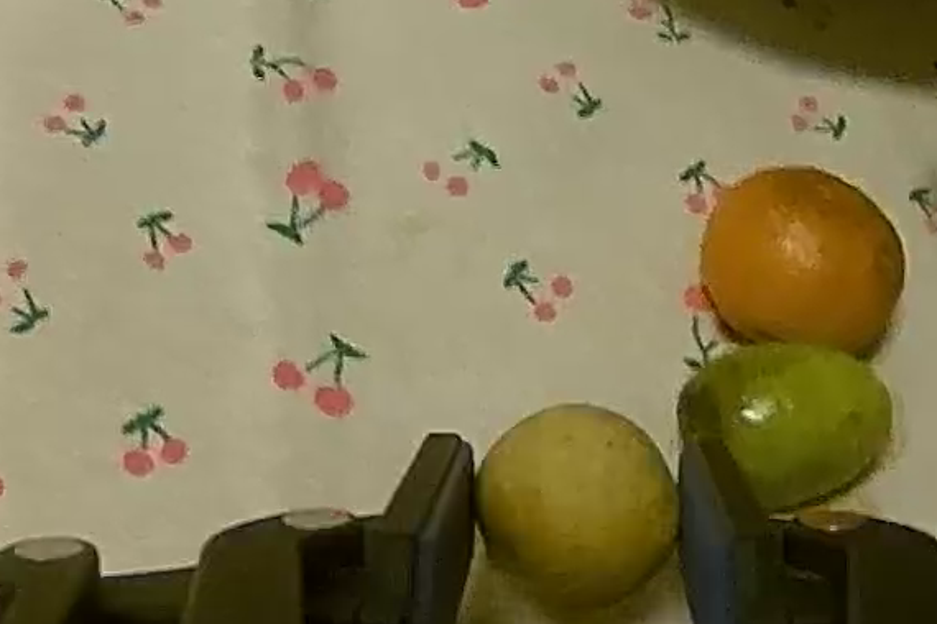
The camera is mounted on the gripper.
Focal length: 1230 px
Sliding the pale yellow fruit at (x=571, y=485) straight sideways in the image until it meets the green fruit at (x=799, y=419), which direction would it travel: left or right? right
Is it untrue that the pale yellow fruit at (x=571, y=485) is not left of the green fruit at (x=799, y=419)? yes
